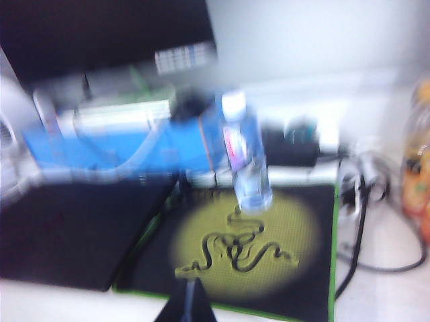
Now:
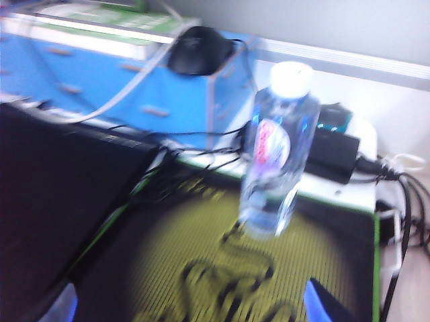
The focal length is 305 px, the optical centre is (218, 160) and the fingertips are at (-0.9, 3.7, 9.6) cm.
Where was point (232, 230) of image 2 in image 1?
[232, 212]
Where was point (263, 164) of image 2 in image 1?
[234, 158]
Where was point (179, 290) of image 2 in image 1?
[201, 251]
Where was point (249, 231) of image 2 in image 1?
[245, 210]
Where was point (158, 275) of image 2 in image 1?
[187, 246]
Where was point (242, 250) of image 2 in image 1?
[241, 221]
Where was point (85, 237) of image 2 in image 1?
[135, 236]
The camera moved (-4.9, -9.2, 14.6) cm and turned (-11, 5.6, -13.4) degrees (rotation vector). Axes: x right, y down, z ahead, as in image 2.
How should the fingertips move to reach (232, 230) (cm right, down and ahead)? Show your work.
Same point in image 1: (232, 212)
Lens distortion: small
With the camera's turn undone = (232, 212) rotated by (11, -5.6, 13.4) degrees = (197, 152)
Disparity in y = 152 − 230 = -78 px
Pixels from centre = 152 − 160 = -8 px
Depth = (focal length × move down − pixels from centre × move ahead) ÷ disparity = (305 × (-9.2) − (-8) × 14.6) ÷ (-78) = (-2806 − (-116.8)) ÷ (-78) = -2689.2 ÷ (-78) = 34.5 cm
Right of the camera = (x − centre x) × depth ÷ focal length = (232 − 218) × 34.5 ÷ 305 = 1.6 cm
Down from the camera = (y − centre y) × depth ÷ focal length = (230 − 160) × 34.5 ÷ 305 = 7.9 cm
From the fingertips = (right, down, depth) − fingertips = (1.6, 7.9, 34.5) − (-0.9, 3.7, 9.6) = (2.5, 4.2, 24.9) cm
Would the fingertips close on that exact spot? no
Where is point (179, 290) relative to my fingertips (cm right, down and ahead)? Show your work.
Same point in image 1: (201, 251)
Lens distortion: small
With the camera's turn undone = (201, 251) rotated by (11, -5.6, 13.4) degrees = (159, 182)
Disparity in y = 182 − 290 = -108 px
Pixels from centre = 182 − 160 = 22 px
Depth = (focal length × move down − pixels from centre × move ahead) ÷ disparity = (305 × (-9.2) − 22 × 14.6) ÷ (-108) = (-2806 − 321.2) ÷ (-108) = -3127.2 ÷ (-108) = 29.0 cm
Right of the camera = (x − centre x) × depth ÷ focal length = (179 − 218) × 29.0 ÷ 305 = -3.7 cm
Down from the camera = (y − centre y) × depth ÷ focal length = (290 − 160) × 29.0 ÷ 305 = 12.4 cm
From the fingertips = (right, down, depth) − fingertips = (-3.7, 12.4, 29.0) − (-0.9, 3.7, 9.6) = (-2.8, 8.7, 19.4) cm
Would the fingertips close on that exact spot? no
